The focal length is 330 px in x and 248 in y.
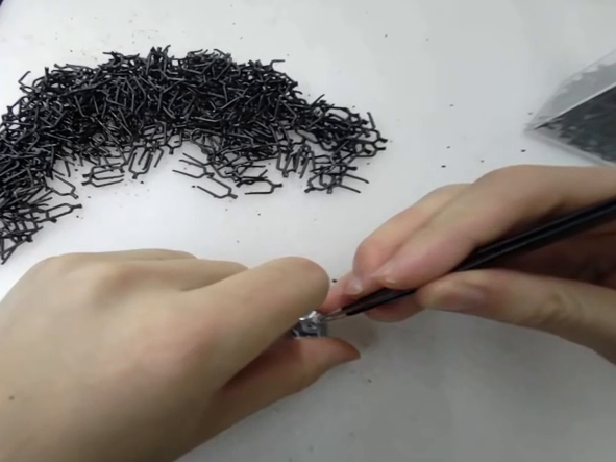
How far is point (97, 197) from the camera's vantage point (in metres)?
0.129

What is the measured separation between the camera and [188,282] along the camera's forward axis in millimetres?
76

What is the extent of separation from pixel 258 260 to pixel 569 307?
0.286 ft

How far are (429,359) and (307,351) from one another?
0.057 metres

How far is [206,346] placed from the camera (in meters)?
0.059

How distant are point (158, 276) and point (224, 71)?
152 millimetres

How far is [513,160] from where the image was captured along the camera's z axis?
211 mm

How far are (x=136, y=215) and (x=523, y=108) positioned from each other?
0.210 metres

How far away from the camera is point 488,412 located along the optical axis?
15.3 cm

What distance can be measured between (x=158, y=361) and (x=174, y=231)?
9.3cm

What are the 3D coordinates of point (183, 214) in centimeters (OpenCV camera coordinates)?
(-5.3, -1.0, 14.1)

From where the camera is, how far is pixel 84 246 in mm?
119

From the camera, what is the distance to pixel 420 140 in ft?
0.654

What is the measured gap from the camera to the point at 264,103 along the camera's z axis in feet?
0.558

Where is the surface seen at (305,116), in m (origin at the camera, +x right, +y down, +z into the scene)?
(-0.003, -0.075, 0.179)

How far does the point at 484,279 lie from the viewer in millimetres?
111

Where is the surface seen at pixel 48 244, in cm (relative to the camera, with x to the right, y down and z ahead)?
(-10.6, 0.7, 11.3)
